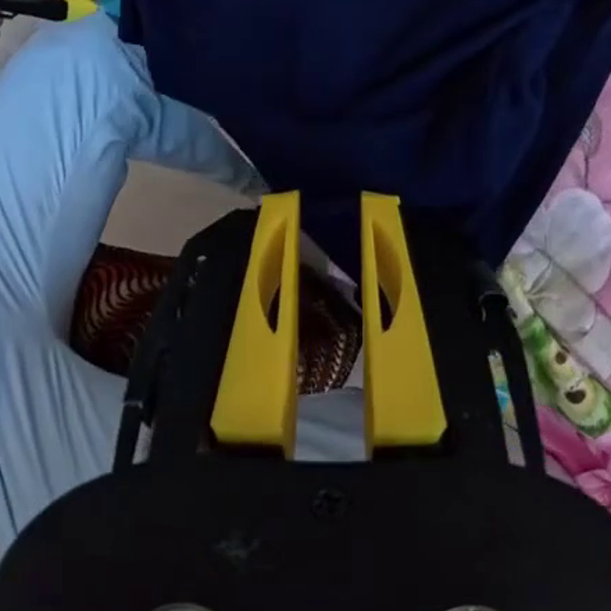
Along the camera's viewing axis, pixel (297, 493) is 5.4 cm out.
Of pixel (521, 170) and pixel (27, 403), the one with the larger depth is pixel (27, 403).
Of pixel (175, 147) and pixel (56, 332), the more remote from the camera is pixel (175, 147).
The camera is separated from pixel (46, 63) by 27.6 cm.
Measured point to point, pixel (27, 403) and pixel (297, 493) are 25.8 cm apart.
Measured from the camera, pixel (513, 71) is 12.8 cm away.
